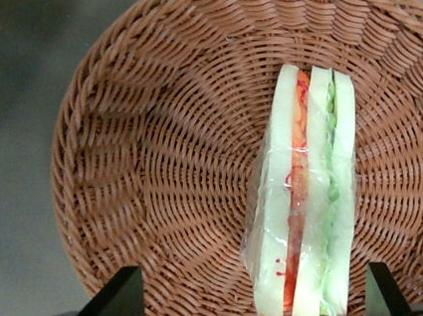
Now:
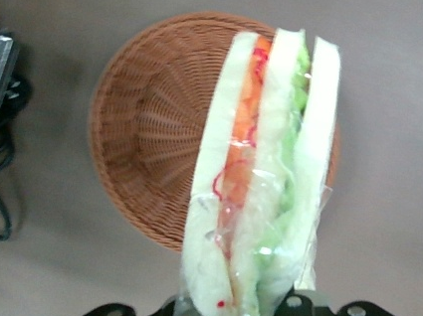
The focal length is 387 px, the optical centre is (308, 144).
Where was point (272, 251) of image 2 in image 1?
moved
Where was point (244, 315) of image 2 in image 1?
moved
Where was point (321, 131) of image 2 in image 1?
moved
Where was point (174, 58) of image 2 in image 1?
[246, 31]
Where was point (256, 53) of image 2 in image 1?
moved
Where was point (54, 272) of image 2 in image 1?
out of view
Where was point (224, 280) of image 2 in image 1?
moved
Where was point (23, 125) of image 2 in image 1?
out of view
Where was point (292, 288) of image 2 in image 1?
on the gripper
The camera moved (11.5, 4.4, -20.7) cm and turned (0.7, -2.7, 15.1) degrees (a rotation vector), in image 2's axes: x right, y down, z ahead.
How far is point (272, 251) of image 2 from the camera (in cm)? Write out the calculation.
In image 1: it moved, so can't triangulate
Depth by eye ≈ 11.5 cm
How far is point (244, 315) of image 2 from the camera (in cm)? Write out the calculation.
In image 1: it moved, so can't triangulate
Depth by eye ≈ 10.5 cm
